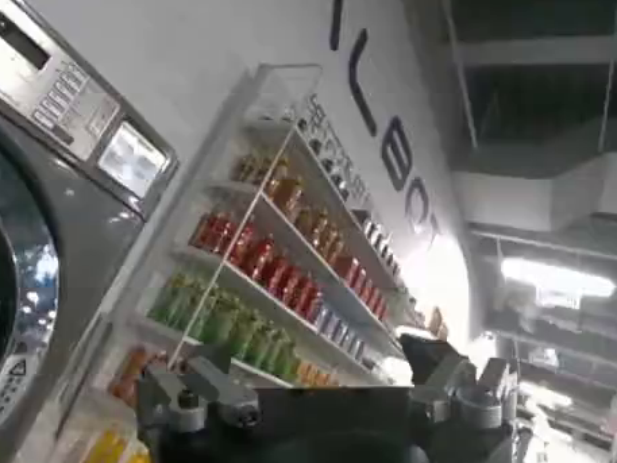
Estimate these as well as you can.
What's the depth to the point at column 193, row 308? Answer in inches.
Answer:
Depth: 68.9 in.
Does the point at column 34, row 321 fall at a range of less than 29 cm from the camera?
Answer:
Nope.
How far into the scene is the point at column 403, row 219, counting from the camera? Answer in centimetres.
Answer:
439.7 cm from the camera.
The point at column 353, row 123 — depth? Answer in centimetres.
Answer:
Roughly 326.4 cm from the viewpoint.
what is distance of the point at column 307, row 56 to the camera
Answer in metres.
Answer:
Roughly 2.629 m.
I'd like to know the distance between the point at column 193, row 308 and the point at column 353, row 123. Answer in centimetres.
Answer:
Straight line: 201.5 cm.
